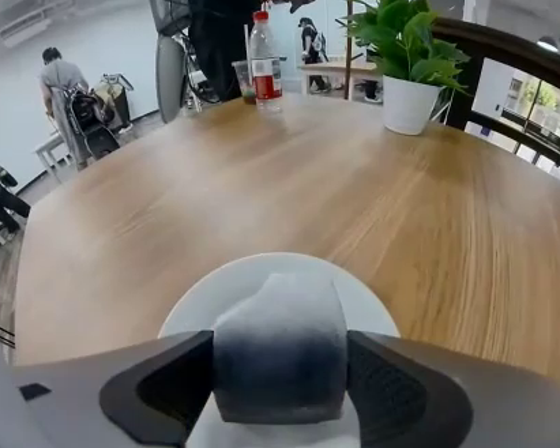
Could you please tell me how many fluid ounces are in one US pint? There are 16 US fluid ounces in one US pint.
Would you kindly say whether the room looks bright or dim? It looks bright.
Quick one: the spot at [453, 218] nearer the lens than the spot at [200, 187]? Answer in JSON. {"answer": true}
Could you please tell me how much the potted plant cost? I'm sorry, but the plant's price can't be told from the photo.
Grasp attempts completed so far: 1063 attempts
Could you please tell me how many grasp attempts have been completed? 1063 attempts
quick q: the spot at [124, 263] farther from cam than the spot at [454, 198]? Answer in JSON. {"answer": false}
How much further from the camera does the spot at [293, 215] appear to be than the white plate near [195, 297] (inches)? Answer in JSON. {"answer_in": 2.8}
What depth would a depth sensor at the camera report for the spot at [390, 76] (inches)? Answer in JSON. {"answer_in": 12.0}
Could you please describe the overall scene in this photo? A gripper is holding a greyish-white object over a round white dish on a wooden table. A bottle with a red cap and a green plant in a white pot stand toward the far side of the table. Behind it is a bright room with a few people and some chairs.
